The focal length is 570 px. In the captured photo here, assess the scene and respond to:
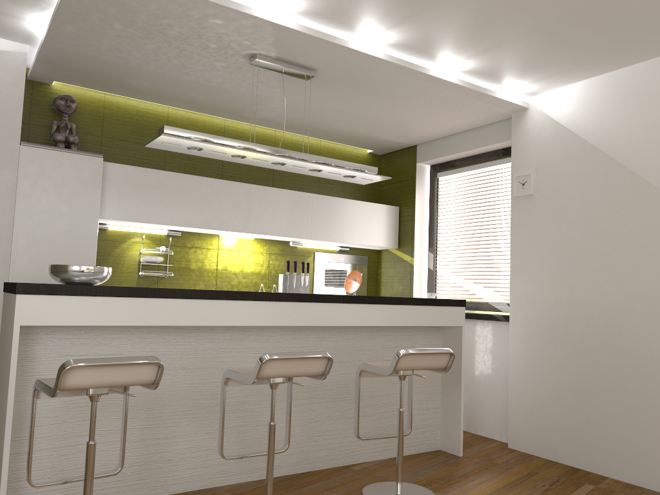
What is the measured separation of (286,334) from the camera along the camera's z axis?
3.62 meters

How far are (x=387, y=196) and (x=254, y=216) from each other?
1725 millimetres

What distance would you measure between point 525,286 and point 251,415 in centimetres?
233

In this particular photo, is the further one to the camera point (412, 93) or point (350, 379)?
point (412, 93)

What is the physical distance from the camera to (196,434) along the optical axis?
10.7ft

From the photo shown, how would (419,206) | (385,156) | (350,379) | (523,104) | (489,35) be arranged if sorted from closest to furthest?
(489,35), (350,379), (523,104), (419,206), (385,156)

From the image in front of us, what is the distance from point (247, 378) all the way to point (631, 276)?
8.65ft

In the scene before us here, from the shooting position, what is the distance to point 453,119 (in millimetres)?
4894

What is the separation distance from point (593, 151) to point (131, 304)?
10.6ft

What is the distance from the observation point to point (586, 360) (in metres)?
3.97

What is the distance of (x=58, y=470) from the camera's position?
2.85 m

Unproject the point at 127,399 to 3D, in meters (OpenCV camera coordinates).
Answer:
(-0.93, 0.70, 2.62)

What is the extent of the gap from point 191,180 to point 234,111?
0.73 meters

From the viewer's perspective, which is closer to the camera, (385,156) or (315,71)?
(315,71)

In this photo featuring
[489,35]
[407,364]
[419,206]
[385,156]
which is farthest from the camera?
[385,156]

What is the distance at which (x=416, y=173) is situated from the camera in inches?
226

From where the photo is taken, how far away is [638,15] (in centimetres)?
319

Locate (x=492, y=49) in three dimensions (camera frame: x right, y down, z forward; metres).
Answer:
(1.05, -1.28, 3.70)

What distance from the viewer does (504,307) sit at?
4898 mm

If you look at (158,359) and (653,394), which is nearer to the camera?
(158,359)

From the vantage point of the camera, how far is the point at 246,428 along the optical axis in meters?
3.43

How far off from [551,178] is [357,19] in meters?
1.96

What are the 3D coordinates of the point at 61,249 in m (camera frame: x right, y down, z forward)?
(-1.86, 0.01, 3.96)
